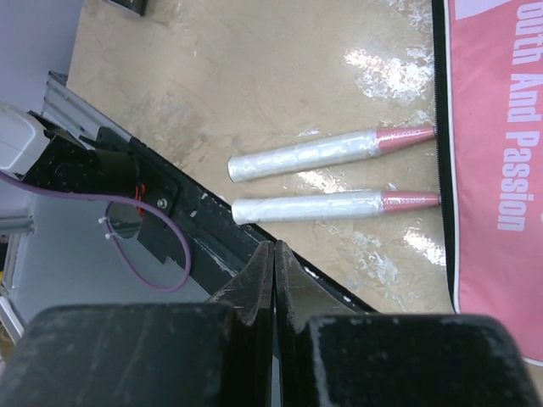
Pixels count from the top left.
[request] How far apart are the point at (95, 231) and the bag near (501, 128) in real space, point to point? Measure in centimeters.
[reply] Somewhere around 57.2 centimeters.
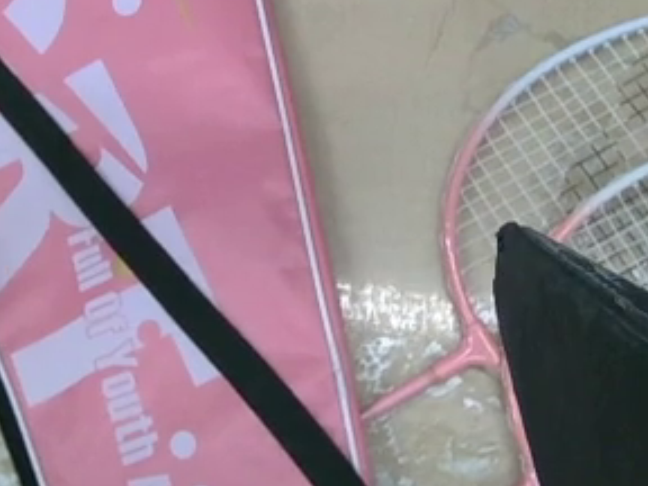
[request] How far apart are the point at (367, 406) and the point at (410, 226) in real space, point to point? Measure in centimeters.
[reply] Somewhere around 8.7 centimeters.
